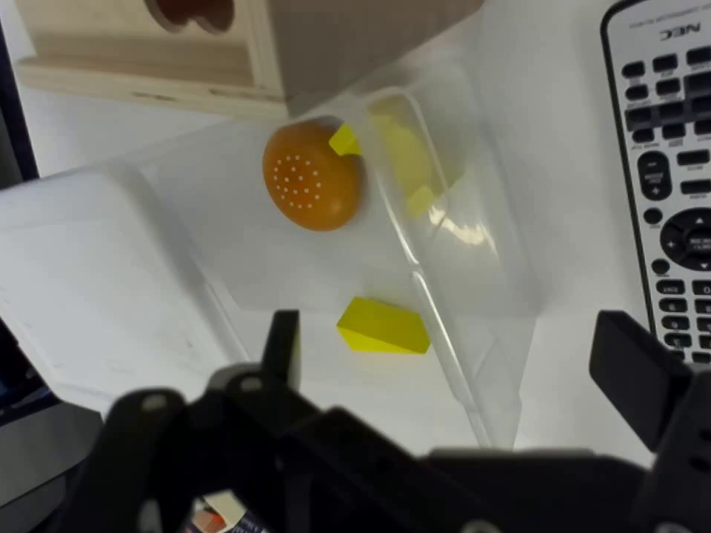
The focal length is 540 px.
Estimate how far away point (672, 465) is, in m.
0.084
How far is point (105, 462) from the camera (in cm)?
9.1
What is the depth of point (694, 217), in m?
0.228
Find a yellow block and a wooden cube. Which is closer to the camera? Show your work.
Yellow block: pixel (379, 328), depth ~ 37.9 cm
Wooden cube: pixel (247, 58), depth ~ 15.4 cm
Comparison: 15.4 < 37.9
Answer: wooden cube
